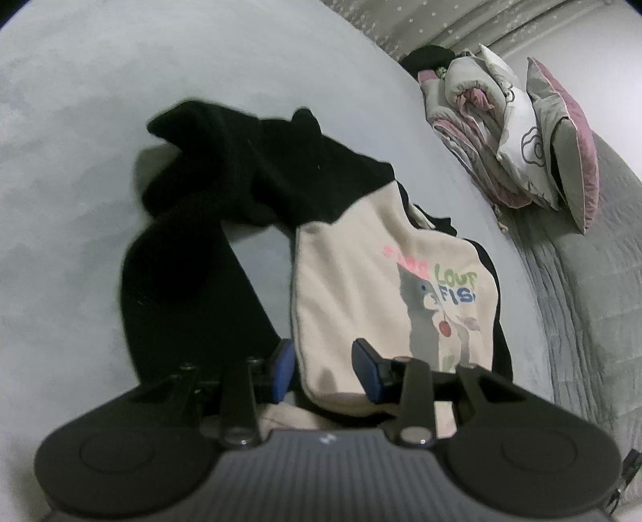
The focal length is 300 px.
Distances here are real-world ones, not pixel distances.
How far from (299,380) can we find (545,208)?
1.11 m

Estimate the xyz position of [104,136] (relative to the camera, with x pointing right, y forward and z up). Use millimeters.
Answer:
(-144, 138, 90)

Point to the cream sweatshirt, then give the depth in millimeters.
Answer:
(352,282), 218 millimeters

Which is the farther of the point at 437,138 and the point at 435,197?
the point at 437,138

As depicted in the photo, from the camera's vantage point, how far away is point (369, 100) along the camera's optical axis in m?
0.50

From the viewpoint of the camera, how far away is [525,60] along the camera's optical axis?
1460 mm

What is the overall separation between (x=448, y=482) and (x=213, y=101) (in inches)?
11.30

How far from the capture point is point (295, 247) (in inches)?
8.34

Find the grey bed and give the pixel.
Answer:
[81,120]

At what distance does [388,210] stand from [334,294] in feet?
0.46

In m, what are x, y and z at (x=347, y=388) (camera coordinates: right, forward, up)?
(0.012, 0.171, -0.066)

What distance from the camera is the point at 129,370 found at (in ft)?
0.37

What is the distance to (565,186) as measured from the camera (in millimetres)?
706

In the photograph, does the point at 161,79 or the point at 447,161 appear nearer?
the point at 161,79

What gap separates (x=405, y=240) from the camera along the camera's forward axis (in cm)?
30.5

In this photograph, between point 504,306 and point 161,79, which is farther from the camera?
point 504,306

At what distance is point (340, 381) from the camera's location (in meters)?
0.17

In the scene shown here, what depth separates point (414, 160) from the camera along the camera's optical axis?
50.3cm

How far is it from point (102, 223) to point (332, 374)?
15.7 centimetres
